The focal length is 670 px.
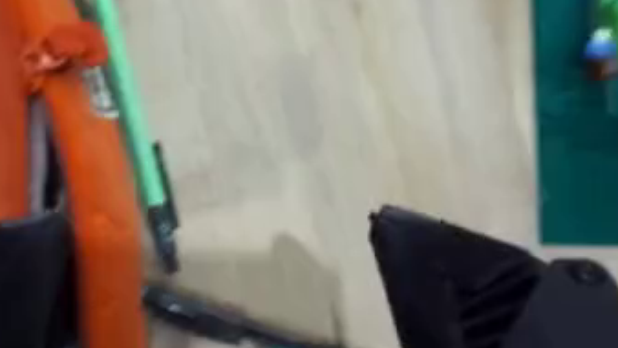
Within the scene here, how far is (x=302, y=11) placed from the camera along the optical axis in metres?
0.360

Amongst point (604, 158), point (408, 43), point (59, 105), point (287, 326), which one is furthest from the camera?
point (604, 158)

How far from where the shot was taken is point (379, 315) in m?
0.360

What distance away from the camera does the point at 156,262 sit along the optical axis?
0.318 meters

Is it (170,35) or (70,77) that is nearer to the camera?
(70,77)

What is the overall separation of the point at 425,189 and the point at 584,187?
100 mm

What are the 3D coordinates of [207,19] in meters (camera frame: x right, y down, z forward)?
(-0.052, -0.079, 0.340)

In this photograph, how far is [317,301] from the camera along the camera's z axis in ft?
1.142

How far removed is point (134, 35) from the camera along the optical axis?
1.067ft

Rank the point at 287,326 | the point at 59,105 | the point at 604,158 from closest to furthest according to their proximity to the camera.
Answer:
the point at 59,105 → the point at 287,326 → the point at 604,158

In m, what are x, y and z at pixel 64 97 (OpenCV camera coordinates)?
(-0.081, -0.025, 0.214)

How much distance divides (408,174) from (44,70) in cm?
21.6

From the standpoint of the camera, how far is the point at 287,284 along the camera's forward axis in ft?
1.126

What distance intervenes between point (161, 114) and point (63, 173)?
11.8cm

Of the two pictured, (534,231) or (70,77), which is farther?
(534,231)

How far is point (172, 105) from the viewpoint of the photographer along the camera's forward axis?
1.081 ft

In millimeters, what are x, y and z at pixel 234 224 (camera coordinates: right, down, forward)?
(-38, 25, 336)

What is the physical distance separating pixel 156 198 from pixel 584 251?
251 millimetres

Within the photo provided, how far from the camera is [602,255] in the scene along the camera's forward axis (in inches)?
16.35

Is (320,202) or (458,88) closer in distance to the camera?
(320,202)

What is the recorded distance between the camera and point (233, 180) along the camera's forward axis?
33.7 cm

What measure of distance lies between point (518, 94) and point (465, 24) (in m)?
0.050

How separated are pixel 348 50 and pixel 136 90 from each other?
0.386ft
